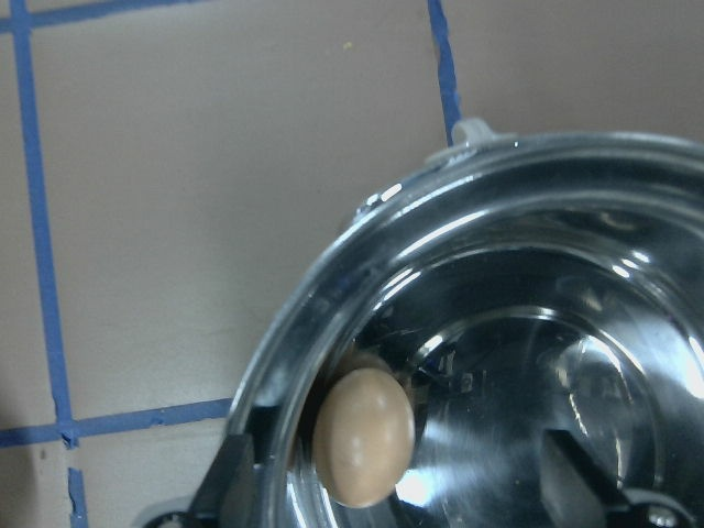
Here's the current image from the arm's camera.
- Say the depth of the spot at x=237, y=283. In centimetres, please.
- 28.9 centimetres
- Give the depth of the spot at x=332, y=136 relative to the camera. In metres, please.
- 0.292 metres
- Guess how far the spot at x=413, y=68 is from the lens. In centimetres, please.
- 29.2 centimetres
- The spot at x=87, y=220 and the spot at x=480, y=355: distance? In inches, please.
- 9.0 inches
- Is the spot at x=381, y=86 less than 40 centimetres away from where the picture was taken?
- Yes
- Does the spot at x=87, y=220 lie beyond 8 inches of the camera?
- Yes
